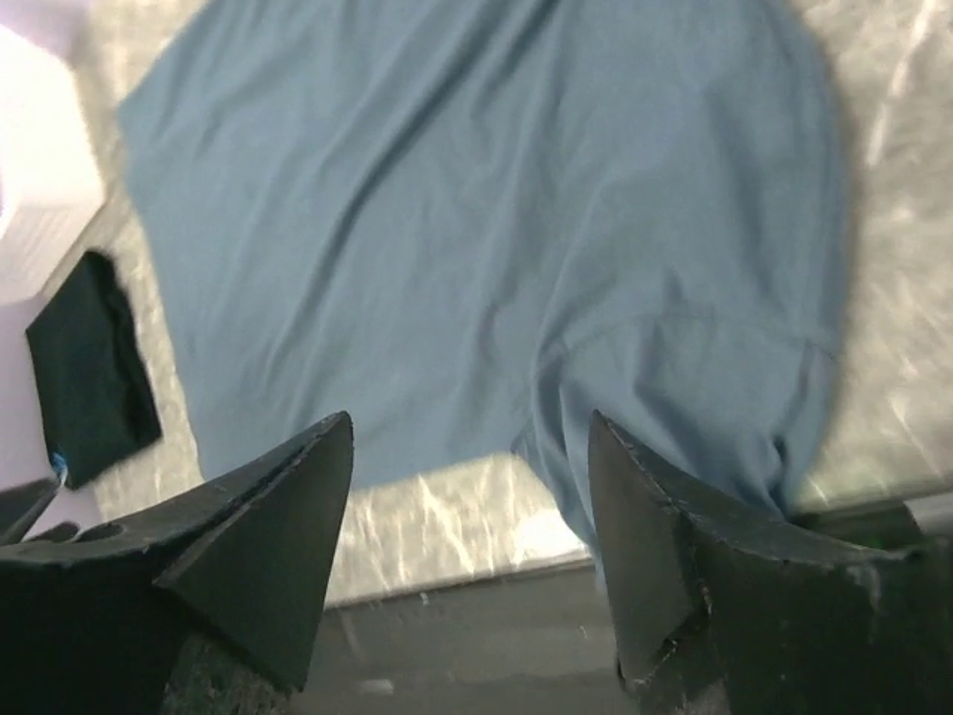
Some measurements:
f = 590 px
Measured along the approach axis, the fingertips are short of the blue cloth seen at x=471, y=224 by 23 centimeters.
